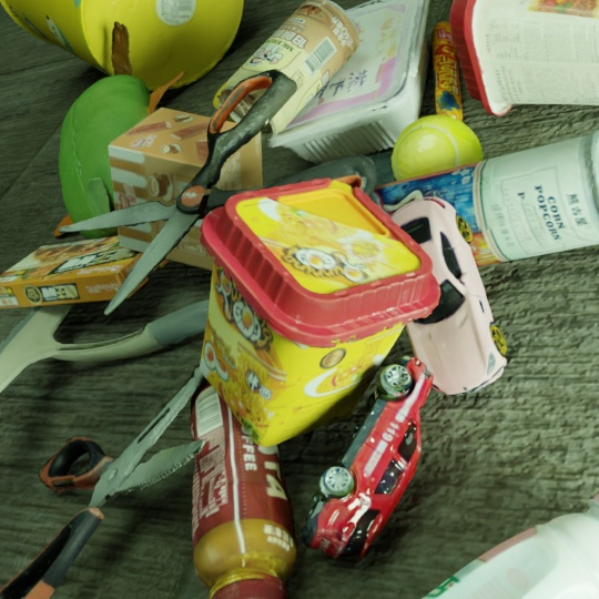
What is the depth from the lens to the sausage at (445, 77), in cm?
85.1
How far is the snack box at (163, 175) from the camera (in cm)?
80.1
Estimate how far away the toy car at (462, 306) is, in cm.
61.1
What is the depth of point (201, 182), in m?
0.69
